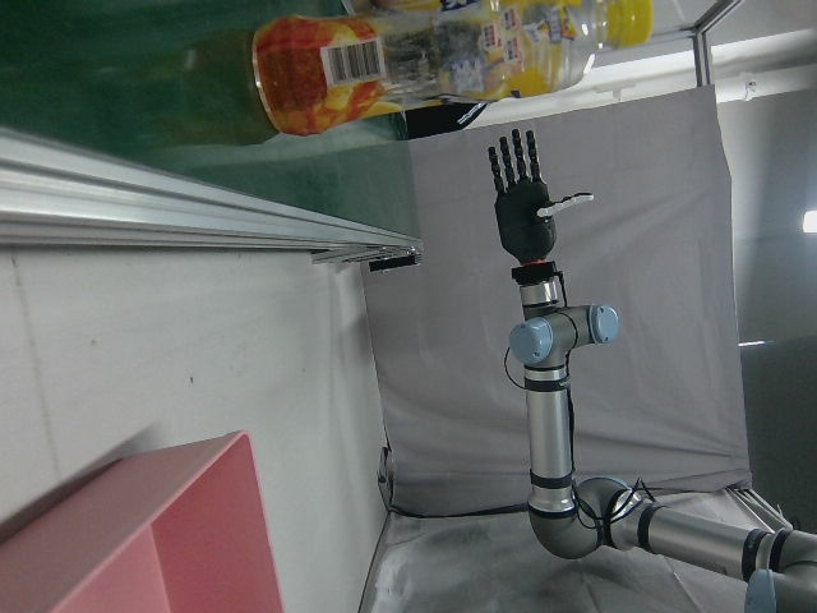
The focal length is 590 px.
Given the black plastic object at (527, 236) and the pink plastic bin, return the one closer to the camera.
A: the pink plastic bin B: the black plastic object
A
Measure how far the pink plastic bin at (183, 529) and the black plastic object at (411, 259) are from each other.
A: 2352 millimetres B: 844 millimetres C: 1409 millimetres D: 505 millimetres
B
